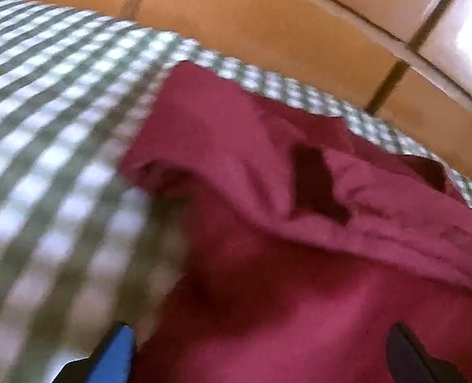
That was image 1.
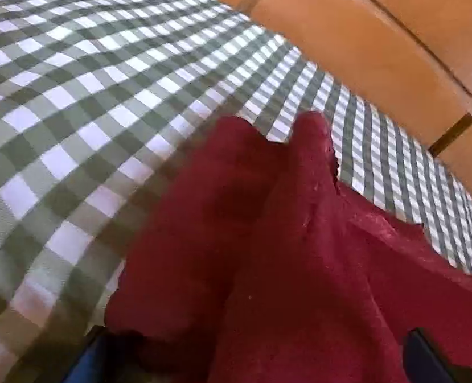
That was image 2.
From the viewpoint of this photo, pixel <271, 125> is 28.4 cm away.
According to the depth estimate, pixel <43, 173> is 13.4 cm from the camera.
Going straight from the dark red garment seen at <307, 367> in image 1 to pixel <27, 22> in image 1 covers 40.3 cm.
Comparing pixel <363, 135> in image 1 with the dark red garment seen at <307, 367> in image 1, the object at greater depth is pixel <363, 135> in image 1.
